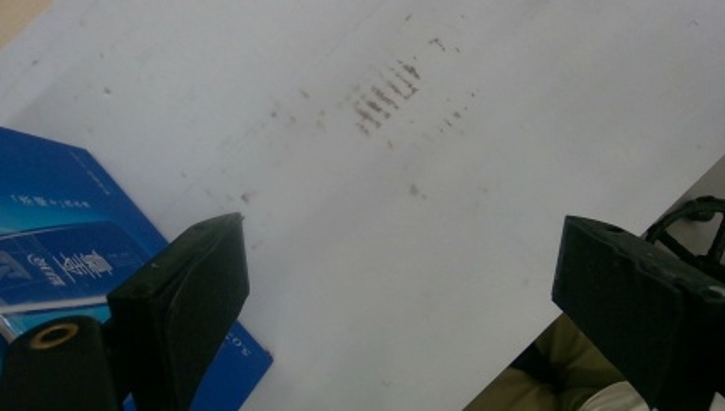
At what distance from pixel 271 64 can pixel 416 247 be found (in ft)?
0.666

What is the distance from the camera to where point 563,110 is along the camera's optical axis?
1.052 ft

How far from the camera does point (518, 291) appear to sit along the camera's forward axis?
0.316 metres

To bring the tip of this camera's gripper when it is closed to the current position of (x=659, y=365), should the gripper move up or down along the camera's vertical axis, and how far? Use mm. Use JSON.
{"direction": "down", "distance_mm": 21}

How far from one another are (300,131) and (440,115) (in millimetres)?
122

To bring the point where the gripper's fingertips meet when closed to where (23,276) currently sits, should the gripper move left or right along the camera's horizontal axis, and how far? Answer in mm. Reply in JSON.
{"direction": "left", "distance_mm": 169}

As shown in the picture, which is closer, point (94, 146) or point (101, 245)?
point (101, 245)

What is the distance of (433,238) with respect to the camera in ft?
1.042

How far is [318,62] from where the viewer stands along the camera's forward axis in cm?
32.3

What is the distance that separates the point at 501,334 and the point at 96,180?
35.5cm

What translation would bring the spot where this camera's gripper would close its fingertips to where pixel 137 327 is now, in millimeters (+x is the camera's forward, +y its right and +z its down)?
(-54, -46, 12)

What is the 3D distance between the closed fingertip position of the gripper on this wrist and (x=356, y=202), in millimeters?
206

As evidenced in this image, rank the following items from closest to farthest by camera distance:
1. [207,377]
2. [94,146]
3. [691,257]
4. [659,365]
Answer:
1. [659,365]
2. [207,377]
3. [94,146]
4. [691,257]

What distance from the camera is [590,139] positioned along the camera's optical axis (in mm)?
320

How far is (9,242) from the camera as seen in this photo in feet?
0.594

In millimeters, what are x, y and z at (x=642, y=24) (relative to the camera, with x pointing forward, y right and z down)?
(323, 245, -159)

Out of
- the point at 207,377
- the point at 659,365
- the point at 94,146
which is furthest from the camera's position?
the point at 94,146

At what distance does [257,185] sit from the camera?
1.048ft

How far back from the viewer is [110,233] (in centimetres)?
25.4

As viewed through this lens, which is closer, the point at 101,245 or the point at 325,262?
the point at 101,245

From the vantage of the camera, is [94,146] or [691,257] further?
[691,257]

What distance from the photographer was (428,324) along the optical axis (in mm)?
315

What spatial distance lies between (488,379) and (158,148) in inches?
13.64

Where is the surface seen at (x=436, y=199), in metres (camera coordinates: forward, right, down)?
(0.319, 0.063, -0.006)

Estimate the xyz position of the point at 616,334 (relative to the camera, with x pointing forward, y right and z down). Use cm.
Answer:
(7.5, 5.2, 2.6)

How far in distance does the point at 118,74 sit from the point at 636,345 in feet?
1.297

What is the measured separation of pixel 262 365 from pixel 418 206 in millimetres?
181
